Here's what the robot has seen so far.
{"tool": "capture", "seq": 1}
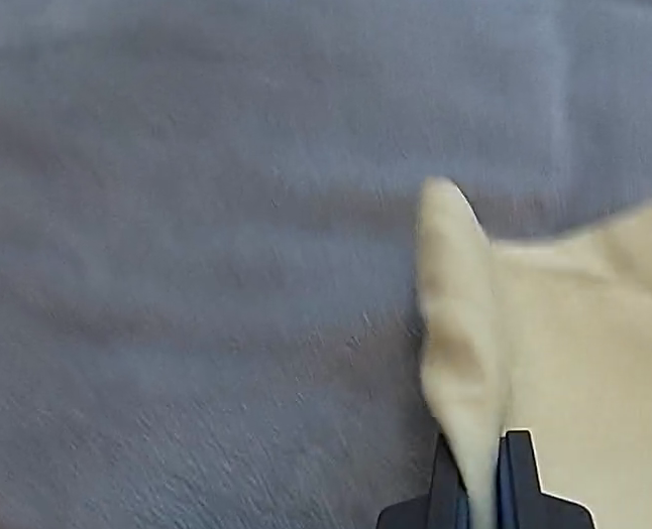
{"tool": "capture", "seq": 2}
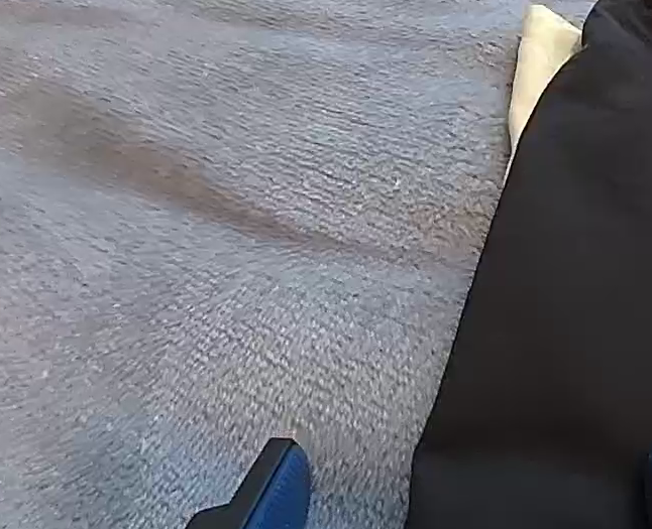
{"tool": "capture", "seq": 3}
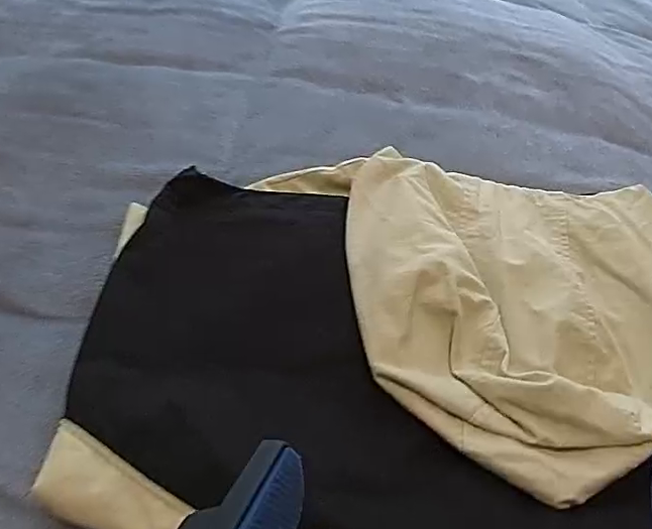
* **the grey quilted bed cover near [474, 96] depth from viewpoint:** 63.7 cm.
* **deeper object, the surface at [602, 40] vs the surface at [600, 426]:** The surface at [602, 40].
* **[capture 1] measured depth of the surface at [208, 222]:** 22.5 cm.
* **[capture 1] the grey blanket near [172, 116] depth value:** 27.0 cm.
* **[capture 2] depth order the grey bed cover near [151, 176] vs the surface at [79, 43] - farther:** The surface at [79, 43].
